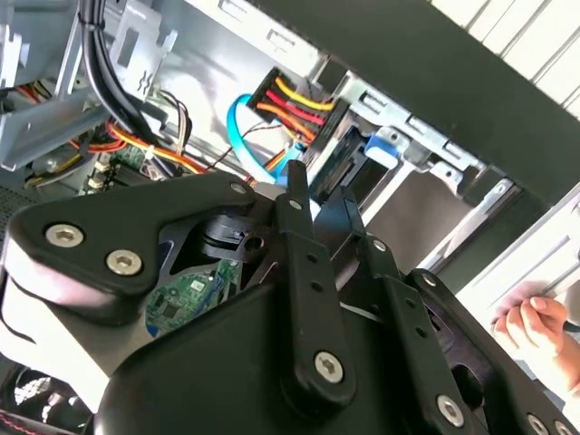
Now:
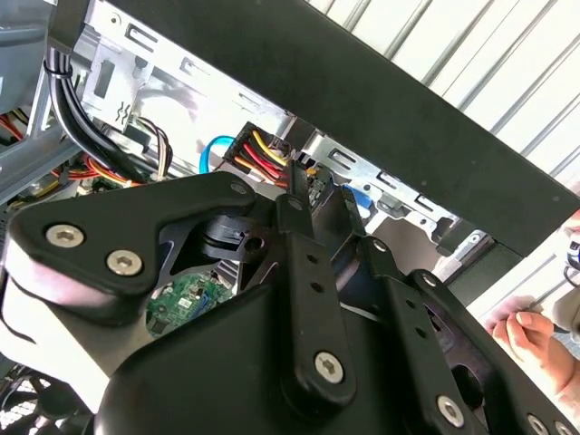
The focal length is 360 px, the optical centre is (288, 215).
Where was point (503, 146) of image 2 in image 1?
[532, 88]
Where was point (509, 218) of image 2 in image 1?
[537, 166]
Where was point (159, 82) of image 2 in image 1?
[177, 58]
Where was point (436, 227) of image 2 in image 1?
[462, 179]
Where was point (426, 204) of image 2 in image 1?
[453, 151]
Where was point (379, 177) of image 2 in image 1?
[407, 122]
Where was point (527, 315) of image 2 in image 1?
[542, 300]
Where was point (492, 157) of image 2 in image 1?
[521, 99]
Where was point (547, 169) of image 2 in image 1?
hidden
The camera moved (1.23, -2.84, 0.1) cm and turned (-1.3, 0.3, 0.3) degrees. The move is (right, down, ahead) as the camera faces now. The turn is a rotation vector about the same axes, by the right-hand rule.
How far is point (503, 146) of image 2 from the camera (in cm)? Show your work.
In image 1: (532, 88)
Lens distortion: small
With the camera's turn undone = (532, 88) rotated by (1.3, -0.3, -0.3) degrees = (531, 78)
Parallax in y = 78 - 146 = -68 px
Pixels from centre = 78 - 215 = -137 px
Depth = (focal length * move down - pixels from centre * move ahead) / parallax = (360 * (-2.84) - (-137) * 0.1) / (-68) = (-1022.4 - (-13.7)) / (-68) = -1008.7 / (-68) = 14.8 cm
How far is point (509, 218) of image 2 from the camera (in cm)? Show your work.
In image 1: (537, 166)
Lens distortion: small
With the camera's turn undone = (537, 166) rotated by (1.3, -0.3, -0.3) degrees = (535, 157)
Parallax in y = 157 - 218 = -61 px
Pixels from centre = 157 - 215 = -58 px
Depth = (focal length * move down - pixels from centre * move ahead) / parallax = (360 * (-2.84) - (-58) * 0.1) / (-61) = (-1022.4 - (-5.8)) / (-61) = -1016.6 / (-61) = 16.7 cm
